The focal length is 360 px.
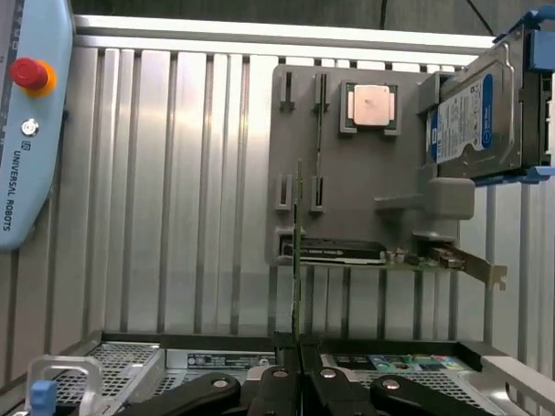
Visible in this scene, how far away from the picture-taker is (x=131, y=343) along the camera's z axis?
0.37 metres

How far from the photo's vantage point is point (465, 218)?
25.2cm

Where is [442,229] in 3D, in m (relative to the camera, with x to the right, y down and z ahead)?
(0.179, 0.023, 0.390)

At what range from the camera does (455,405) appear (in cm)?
9.0

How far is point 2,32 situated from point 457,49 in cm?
48.7

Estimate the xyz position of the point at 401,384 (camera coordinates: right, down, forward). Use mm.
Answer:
(35, 49, 100)

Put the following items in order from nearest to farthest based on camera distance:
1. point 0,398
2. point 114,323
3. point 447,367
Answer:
point 0,398 < point 447,367 < point 114,323

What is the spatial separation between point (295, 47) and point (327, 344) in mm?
324

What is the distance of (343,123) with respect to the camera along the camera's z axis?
37.9 centimetres

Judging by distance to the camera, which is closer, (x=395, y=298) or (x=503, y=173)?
(x=503, y=173)

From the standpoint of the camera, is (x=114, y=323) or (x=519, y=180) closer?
(x=519, y=180)

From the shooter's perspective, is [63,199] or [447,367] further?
[63,199]

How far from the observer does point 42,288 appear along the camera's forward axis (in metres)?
0.38

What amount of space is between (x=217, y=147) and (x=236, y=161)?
2.6cm

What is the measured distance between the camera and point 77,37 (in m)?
0.39

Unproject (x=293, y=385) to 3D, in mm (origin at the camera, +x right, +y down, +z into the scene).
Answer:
(5, 50, 100)

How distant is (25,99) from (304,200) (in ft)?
0.97

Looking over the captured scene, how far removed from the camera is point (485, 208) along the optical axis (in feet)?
1.31

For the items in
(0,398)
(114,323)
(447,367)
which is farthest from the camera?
(114,323)

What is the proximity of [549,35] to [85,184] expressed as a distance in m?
0.43

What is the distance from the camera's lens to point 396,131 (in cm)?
38.0

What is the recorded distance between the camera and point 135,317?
38.0cm

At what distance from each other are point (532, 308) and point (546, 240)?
0.254 ft
